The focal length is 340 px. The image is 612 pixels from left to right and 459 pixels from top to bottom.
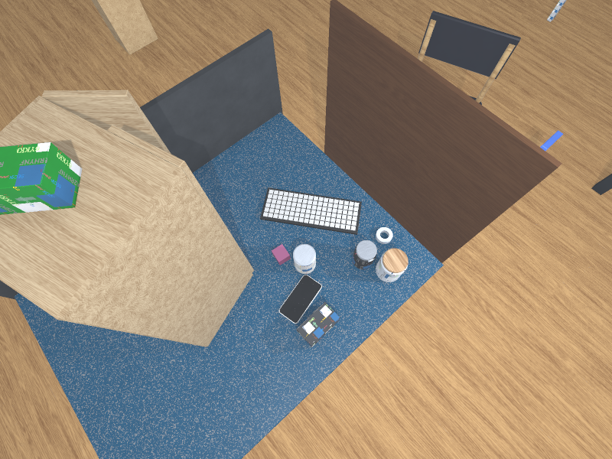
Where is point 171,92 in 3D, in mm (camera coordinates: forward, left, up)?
(1018, 402, 409)

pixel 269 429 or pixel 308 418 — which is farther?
pixel 308 418

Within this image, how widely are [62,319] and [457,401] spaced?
186.6cm

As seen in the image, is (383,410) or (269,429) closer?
(269,429)

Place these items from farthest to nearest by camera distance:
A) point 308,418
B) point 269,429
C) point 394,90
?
point 308,418 → point 394,90 → point 269,429

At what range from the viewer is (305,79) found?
8.548 ft

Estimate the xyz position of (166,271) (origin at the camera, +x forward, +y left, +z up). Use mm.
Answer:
(653, 268, -80)

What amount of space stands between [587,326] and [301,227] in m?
1.777

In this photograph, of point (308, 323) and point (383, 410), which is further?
point (383, 410)

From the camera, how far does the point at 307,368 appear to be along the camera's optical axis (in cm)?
106.1

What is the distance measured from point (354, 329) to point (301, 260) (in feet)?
0.935

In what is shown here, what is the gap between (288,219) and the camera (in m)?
1.234

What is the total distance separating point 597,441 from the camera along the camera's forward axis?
65.87 inches

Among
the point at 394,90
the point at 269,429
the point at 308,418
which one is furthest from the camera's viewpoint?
the point at 308,418

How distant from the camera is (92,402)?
1041 mm

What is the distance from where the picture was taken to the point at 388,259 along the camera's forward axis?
3.460ft

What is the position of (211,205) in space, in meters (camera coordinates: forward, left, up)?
(0.703, 0.196, 0.050)

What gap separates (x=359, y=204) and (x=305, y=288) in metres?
0.366

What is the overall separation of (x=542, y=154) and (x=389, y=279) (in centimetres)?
56.1

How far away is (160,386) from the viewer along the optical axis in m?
1.053

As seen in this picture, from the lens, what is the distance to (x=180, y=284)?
28.77 inches

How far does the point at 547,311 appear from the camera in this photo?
1911 mm

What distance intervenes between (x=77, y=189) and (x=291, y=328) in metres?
0.757
